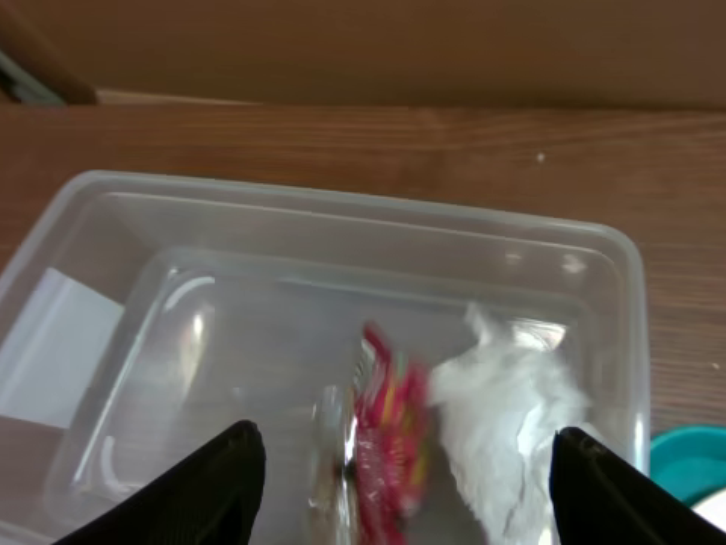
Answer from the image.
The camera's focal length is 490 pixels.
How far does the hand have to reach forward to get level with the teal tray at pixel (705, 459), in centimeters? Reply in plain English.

In the gripper's forward direction, the gap from the tips to the teal tray at pixel (705, 459) measures 12.0 cm.

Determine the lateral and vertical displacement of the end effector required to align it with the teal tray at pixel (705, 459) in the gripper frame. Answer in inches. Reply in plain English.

To center the teal tray at pixel (705, 459) on the tool axis, the gripper moves 6.3 in right and 5.2 in down.

